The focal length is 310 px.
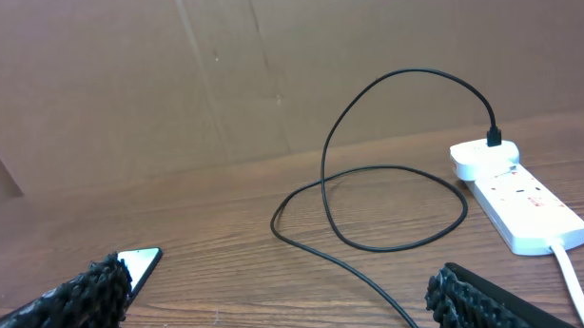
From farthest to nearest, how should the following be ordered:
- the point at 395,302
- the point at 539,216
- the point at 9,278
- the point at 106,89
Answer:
the point at 106,89 > the point at 9,278 > the point at 539,216 > the point at 395,302

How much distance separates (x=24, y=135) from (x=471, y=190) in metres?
1.005

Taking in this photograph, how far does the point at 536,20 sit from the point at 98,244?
800 millimetres

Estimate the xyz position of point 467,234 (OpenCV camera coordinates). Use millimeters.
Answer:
(190, 76, 334)

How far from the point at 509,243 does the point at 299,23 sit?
455mm

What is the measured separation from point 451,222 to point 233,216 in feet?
1.014

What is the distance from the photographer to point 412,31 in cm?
51.7

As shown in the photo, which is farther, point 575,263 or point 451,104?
point 451,104

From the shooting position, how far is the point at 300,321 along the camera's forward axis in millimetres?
292

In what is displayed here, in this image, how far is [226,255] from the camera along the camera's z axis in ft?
1.339

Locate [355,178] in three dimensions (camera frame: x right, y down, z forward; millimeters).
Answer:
(101, 23, 499)

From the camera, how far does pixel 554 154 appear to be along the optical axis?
1.382ft

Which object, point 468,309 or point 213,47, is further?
point 213,47

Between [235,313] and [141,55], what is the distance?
55.0cm

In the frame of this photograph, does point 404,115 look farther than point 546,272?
Yes

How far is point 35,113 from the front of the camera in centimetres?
74.6

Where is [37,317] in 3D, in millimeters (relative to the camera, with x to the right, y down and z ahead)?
(-50, 30, 60)

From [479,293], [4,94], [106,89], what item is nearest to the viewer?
[479,293]

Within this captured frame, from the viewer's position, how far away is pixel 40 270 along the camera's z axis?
498 millimetres

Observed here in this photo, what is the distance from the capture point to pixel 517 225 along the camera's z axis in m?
0.299

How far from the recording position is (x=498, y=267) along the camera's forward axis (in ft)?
0.944

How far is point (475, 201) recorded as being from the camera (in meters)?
0.376

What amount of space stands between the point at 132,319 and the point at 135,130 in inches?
18.92
